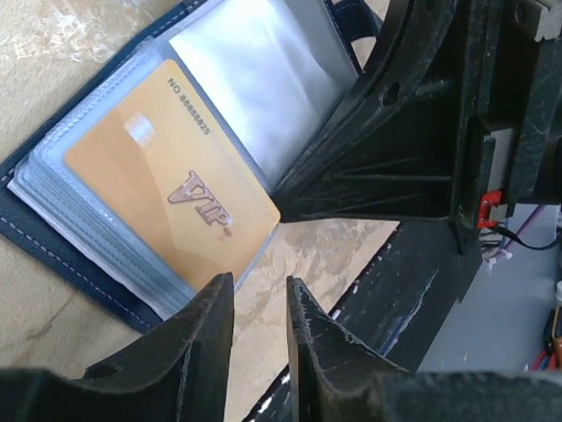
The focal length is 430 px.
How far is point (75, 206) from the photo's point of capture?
134mm

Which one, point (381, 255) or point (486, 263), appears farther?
point (486, 263)

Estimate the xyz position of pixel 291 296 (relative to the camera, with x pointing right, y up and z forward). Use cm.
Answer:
(0.3, -2.5, 12.4)

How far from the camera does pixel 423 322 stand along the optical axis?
0.339 metres

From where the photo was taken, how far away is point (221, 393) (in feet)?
0.413

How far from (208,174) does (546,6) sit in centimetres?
11.9

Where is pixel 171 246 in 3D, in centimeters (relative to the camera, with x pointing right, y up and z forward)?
(-4.0, -1.3, 15.7)

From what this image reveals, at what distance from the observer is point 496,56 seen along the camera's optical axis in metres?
0.141

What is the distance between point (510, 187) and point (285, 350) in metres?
0.138

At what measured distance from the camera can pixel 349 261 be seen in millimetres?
269

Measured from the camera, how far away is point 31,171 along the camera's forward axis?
124mm

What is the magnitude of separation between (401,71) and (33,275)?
0.141m

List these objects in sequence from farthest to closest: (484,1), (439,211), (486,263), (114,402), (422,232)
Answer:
(486,263), (422,232), (439,211), (484,1), (114,402)

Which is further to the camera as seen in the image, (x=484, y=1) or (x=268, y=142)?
(x=268, y=142)

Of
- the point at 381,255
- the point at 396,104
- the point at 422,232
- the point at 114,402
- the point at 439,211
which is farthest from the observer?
the point at 422,232

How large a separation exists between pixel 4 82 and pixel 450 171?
6.23 inches

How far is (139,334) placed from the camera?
0.166 meters

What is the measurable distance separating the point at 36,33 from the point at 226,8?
77 mm

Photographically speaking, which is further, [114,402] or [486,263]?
[486,263]

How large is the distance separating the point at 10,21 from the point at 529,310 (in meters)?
0.644

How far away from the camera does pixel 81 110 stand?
132 millimetres

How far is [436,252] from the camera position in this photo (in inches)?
13.85

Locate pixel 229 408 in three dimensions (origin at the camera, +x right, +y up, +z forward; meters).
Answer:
(-0.025, -0.095, 0.204)
